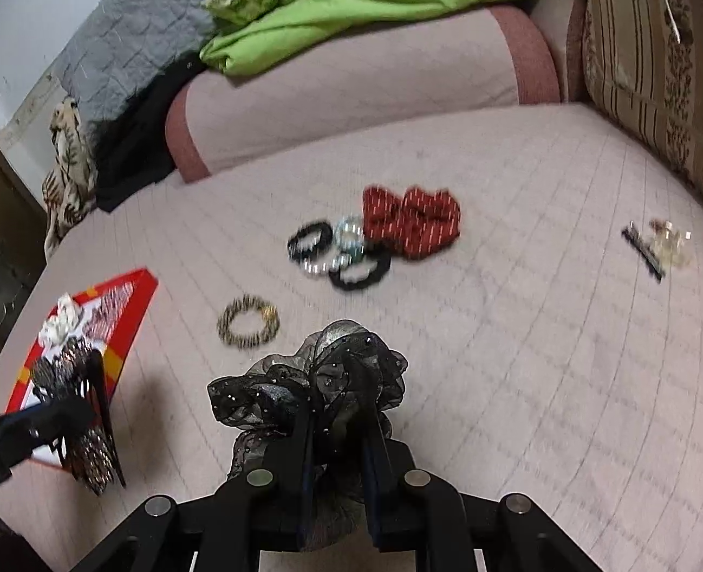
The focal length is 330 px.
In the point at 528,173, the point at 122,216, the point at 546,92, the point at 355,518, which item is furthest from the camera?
the point at 122,216

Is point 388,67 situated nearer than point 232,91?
Yes

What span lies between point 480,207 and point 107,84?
0.90 m

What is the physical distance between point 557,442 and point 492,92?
563 millimetres

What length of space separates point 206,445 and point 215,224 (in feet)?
1.04

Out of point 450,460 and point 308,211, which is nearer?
point 450,460

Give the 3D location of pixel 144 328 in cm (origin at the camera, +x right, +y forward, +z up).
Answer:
(-23.8, 32.7, -4.3)

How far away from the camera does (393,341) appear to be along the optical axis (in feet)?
0.76

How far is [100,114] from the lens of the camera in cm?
59.8

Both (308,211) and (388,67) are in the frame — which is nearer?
(308,211)

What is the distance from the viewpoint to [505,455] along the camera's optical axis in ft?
0.51

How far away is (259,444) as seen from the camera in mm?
105

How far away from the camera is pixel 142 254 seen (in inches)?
18.10

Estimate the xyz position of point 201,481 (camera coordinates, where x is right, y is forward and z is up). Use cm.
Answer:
(-10.5, 18.6, -13.5)

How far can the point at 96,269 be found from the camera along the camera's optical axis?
19.55 inches

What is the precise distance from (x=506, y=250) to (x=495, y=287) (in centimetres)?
4.3

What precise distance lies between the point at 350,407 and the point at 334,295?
182 millimetres

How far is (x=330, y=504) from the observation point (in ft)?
0.34

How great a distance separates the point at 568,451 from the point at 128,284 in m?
0.45

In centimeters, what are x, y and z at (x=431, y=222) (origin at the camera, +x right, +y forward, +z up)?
(6.8, 27.5, 5.5)

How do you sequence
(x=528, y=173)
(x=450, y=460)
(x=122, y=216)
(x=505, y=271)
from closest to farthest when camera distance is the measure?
1. (x=450, y=460)
2. (x=505, y=271)
3. (x=528, y=173)
4. (x=122, y=216)

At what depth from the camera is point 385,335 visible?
23.8cm

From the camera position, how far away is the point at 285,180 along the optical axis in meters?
0.46
